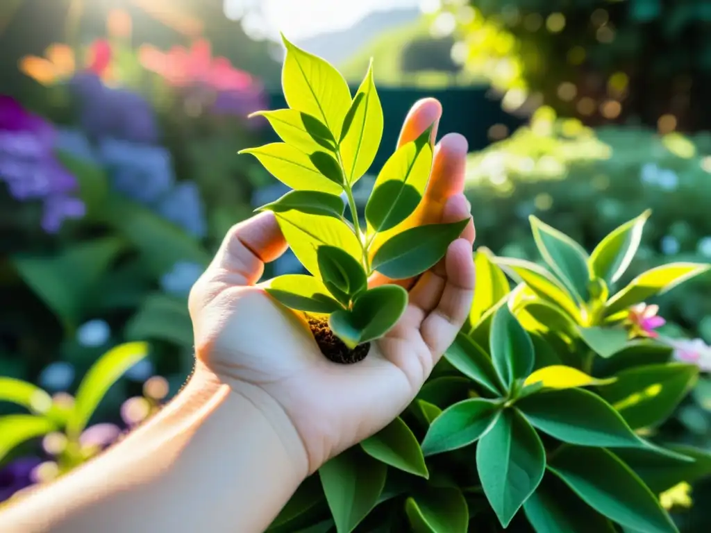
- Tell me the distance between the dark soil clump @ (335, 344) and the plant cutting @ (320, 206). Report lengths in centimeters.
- Approx. 7.5 centimeters
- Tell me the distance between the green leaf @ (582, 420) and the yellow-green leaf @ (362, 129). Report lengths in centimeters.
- Approx. 17.7 centimeters
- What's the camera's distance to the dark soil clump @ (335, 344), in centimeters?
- Approx. 41.8 centimeters
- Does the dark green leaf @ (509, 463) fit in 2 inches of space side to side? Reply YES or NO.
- YES
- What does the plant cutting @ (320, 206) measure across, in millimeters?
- Approx. 93 millimeters
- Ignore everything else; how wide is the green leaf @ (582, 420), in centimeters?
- Approx. 2.6 centimeters
